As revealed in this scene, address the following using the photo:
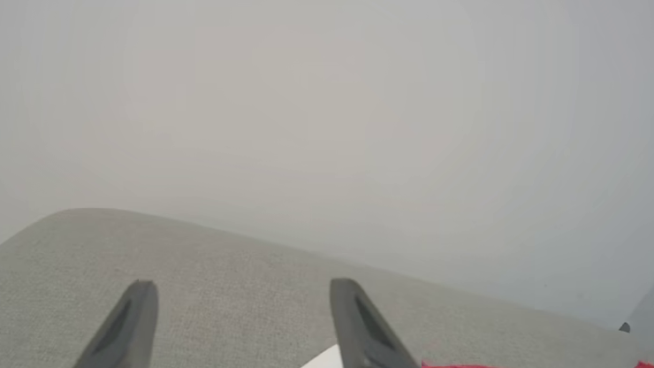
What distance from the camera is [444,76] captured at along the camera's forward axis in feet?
2.170

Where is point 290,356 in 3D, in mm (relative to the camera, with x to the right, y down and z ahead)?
(-28, 134, 329)

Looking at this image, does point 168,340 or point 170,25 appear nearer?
point 168,340

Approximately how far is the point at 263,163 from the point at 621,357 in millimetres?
510

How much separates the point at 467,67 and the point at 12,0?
682 millimetres

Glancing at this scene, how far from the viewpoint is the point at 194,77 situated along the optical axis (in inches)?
25.79

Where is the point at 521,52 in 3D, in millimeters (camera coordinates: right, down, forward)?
(258, -175, 653)

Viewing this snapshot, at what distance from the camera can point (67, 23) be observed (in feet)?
2.049

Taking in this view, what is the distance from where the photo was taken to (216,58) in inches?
25.38

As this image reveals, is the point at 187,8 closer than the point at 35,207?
Yes

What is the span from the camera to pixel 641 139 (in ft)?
2.307

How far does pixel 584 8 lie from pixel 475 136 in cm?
20.5

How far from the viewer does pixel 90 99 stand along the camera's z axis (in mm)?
671

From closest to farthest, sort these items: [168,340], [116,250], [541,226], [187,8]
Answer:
[168,340] → [116,250] → [187,8] → [541,226]

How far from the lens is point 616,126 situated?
27.36 inches

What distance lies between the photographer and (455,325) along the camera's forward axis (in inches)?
17.46

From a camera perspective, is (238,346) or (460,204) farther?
(460,204)

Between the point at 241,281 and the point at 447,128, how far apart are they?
419mm

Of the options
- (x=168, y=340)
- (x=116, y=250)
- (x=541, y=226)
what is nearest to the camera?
(x=168, y=340)

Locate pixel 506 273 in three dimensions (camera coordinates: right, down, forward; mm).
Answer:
(300, 155, 787)

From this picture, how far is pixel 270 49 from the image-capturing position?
64.1cm

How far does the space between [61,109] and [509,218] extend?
0.756 metres

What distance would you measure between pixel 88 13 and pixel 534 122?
674 mm
